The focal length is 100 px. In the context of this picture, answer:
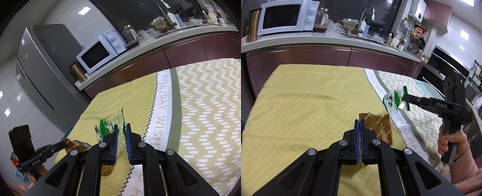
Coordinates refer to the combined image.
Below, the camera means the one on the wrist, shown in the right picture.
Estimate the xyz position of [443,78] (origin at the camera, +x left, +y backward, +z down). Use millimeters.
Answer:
(-1332, -1229, -312)

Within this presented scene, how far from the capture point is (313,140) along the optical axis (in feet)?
0.50

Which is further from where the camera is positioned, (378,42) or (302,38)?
(378,42)

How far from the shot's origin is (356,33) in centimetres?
107.5

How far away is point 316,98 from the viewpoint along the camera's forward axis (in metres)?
0.23

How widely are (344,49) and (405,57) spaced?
84.8cm

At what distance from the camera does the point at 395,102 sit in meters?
0.21

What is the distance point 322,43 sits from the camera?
0.51m

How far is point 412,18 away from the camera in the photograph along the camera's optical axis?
1342mm

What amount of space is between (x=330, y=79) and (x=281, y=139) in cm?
22.8

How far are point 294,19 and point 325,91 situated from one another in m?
0.63

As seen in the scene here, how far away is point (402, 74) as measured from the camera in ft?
4.54

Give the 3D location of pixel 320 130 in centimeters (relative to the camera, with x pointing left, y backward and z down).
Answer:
(7.6, -17.5, 6.0)

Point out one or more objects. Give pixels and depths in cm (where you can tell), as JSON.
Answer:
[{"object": "yellow tablecloth", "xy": [304, 108], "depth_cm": 19.7}, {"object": "counter", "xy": [324, 40], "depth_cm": 50.1}, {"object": "copper tumbler", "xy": [254, 24]}, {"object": "white microwave", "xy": [287, 17]}, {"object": "gold-brown snack wrapper", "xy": [378, 127], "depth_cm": 14.4}, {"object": "green wrapper", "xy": [395, 101], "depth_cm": 21.3}]

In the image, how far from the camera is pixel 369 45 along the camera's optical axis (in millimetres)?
720

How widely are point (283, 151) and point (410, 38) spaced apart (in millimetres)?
2423

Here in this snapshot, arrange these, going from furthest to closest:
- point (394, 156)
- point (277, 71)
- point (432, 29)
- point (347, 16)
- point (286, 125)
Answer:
point (432, 29)
point (347, 16)
point (277, 71)
point (286, 125)
point (394, 156)

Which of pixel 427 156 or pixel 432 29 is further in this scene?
pixel 432 29
